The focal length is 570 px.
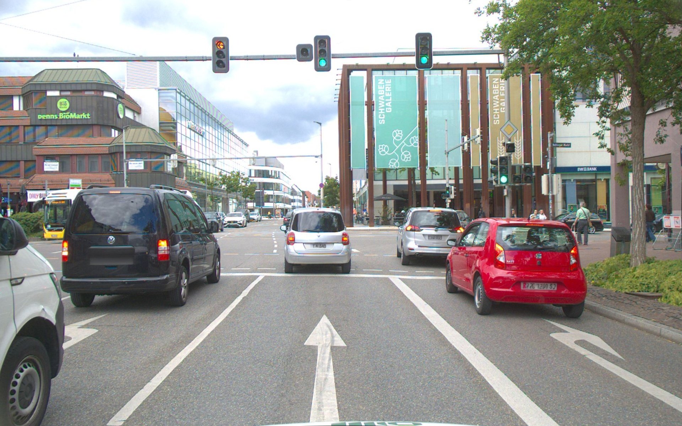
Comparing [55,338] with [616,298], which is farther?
[616,298]

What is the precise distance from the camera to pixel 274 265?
16206 mm

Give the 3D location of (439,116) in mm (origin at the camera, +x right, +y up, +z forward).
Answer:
(7728, 7422, 47895)

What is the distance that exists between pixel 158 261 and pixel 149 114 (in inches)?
2774

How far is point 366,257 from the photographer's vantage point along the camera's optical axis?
1943 cm

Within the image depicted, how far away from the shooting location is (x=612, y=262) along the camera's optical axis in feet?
41.8

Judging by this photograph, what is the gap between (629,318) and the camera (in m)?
8.46

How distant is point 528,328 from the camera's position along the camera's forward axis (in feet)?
25.8

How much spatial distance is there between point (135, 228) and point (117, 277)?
2.20 metres

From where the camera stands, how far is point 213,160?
156ft

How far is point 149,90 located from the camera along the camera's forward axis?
243ft

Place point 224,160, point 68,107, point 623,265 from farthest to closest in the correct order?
point 68,107
point 224,160
point 623,265

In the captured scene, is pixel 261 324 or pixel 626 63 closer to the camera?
pixel 261 324

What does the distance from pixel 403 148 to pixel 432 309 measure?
39.2 meters

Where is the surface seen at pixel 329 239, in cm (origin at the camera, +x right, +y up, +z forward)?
(-40, -67, 1351)

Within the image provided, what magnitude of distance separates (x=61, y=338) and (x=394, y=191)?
61.3 m

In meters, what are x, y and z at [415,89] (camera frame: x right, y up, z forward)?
(5.70, 9.50, 47.82)

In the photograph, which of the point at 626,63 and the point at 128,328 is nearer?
the point at 128,328

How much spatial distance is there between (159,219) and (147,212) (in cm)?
228

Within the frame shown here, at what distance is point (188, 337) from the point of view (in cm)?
680

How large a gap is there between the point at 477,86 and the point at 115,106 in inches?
1506

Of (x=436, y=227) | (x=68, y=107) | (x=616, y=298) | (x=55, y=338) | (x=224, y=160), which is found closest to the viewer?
(x=55, y=338)

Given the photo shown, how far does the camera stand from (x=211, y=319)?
26.3ft
